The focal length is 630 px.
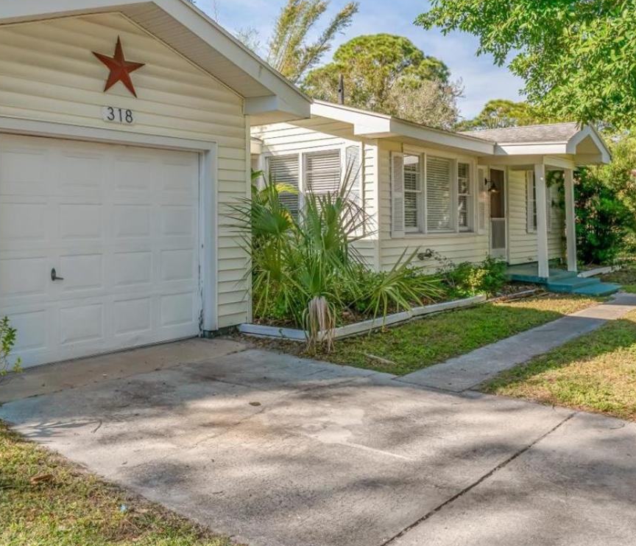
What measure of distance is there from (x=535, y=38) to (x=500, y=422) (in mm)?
4950

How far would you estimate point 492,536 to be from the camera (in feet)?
10.5

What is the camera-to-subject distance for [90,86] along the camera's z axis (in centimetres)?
625

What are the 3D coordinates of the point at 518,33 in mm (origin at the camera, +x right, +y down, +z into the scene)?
(2493, -3002, 7919)

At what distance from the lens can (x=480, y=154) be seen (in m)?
13.2

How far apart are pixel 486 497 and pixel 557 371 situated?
3336 millimetres

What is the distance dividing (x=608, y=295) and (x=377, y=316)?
6.21 meters

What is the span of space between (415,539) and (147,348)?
4629 millimetres

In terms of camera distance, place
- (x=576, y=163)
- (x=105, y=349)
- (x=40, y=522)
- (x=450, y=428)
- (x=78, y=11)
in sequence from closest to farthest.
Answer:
(x=40, y=522) < (x=450, y=428) < (x=78, y=11) < (x=105, y=349) < (x=576, y=163)

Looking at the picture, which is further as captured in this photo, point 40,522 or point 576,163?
point 576,163

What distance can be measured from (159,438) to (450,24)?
6.82m

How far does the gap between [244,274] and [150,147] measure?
6.84ft

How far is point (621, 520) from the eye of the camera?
3457 mm

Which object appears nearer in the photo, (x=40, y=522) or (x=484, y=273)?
(x=40, y=522)

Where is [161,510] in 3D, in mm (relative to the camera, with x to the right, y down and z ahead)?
(-827, 1236, 3356)

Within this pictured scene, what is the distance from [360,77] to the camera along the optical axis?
29557 mm

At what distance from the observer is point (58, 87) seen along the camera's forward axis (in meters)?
5.97

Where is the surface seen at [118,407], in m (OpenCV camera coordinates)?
(-1.60, 1.07, 5.01)

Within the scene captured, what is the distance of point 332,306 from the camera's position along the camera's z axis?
791 centimetres

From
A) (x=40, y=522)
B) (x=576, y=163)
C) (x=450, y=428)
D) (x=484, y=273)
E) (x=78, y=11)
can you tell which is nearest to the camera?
(x=40, y=522)

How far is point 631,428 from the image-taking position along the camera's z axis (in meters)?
4.96

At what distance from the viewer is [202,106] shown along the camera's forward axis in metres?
7.49

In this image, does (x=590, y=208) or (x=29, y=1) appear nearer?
(x=29, y=1)
